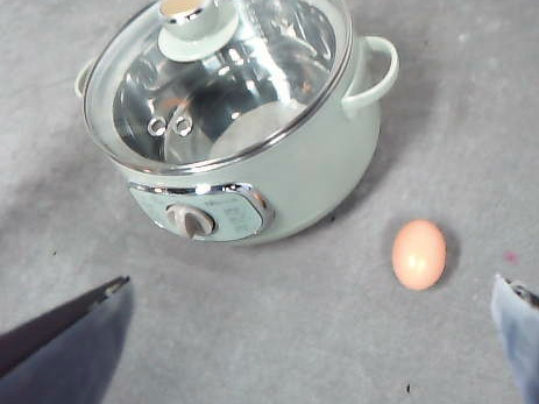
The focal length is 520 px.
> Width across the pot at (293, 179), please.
It's about 0.240 m across.
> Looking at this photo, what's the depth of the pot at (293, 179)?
Maybe 0.411 m.
